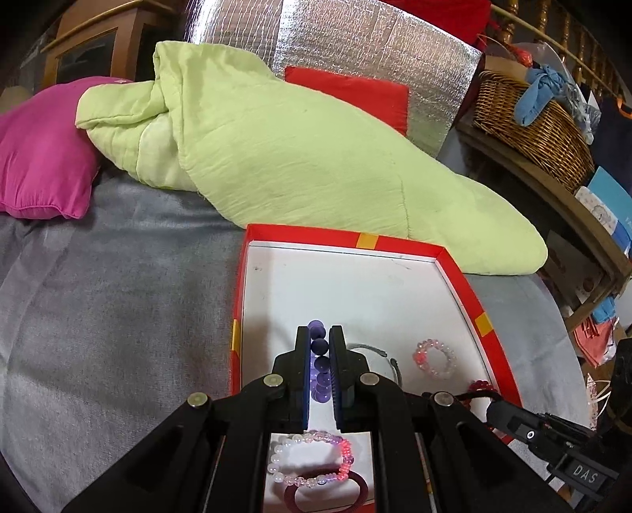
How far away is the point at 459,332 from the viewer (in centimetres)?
23.7

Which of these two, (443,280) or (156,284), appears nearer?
(156,284)

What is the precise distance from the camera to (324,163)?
8.88 inches

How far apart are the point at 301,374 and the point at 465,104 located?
38.92 inches

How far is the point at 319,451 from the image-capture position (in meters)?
0.13

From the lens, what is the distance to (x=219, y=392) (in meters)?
0.15

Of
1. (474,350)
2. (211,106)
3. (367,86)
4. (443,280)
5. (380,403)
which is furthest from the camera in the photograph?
(367,86)

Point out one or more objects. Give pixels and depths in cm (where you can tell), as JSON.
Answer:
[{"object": "magenta pillow", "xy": [43, 157]}, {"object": "light green quilt", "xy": [276, 157], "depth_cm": 21.1}, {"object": "dark maroon band", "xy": [325, 491]}, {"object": "grey bedspread", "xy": [118, 296], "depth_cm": 17.8}]

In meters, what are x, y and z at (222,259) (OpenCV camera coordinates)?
(-0.097, -0.012, 0.240)

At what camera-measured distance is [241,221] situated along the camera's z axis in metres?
0.25

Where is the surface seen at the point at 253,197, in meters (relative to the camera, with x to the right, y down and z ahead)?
(-0.063, -0.075, 0.234)

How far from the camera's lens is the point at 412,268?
0.958 feet

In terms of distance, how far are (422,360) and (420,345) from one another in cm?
1.6

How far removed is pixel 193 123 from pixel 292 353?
220 mm

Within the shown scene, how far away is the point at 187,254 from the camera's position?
23.6 centimetres

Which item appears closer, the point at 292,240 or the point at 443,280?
the point at 292,240

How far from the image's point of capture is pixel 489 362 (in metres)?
0.21
